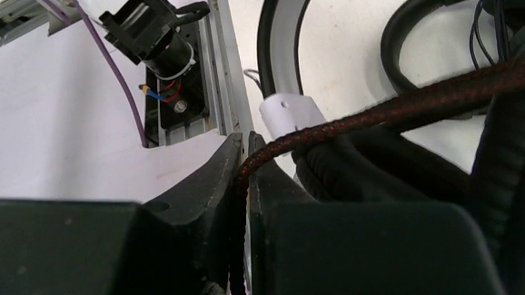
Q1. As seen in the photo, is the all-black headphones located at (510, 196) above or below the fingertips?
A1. Below.

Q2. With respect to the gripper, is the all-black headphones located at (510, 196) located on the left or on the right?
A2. Right.

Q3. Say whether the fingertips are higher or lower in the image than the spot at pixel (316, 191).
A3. Higher.

